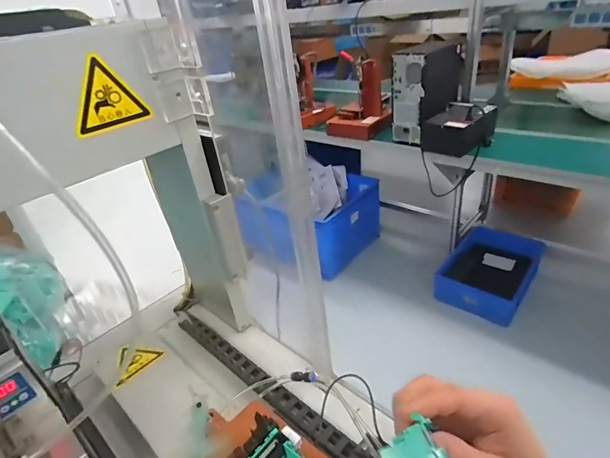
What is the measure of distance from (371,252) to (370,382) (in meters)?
0.731

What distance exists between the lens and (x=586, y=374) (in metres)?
1.468

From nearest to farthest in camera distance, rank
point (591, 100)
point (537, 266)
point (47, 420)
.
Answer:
point (47, 420)
point (591, 100)
point (537, 266)

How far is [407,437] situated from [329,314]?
6.149ft

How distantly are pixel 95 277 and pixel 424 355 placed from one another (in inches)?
61.62

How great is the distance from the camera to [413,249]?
2070mm

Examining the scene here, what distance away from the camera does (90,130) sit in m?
0.364

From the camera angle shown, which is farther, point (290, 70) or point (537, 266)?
point (537, 266)

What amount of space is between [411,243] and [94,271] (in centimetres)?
160.8

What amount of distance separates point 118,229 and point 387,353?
1.494m

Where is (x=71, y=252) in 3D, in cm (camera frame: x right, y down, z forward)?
(-65.0, 6.6, 105.9)

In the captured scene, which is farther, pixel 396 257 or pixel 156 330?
pixel 396 257

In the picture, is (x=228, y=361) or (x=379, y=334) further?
(x=379, y=334)

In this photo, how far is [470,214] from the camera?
7.348 ft

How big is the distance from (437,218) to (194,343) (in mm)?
1918

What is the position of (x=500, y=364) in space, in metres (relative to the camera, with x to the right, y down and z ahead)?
(0.924, 0.637, 1.744)

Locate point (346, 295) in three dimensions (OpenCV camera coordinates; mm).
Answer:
(228, 365, 2038)

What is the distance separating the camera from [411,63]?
1342 mm

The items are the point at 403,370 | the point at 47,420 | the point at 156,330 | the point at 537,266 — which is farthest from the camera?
the point at 403,370

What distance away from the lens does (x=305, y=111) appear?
1905mm

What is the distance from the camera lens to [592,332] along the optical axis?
155.1 cm

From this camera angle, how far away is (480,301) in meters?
1.629

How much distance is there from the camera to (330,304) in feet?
6.824
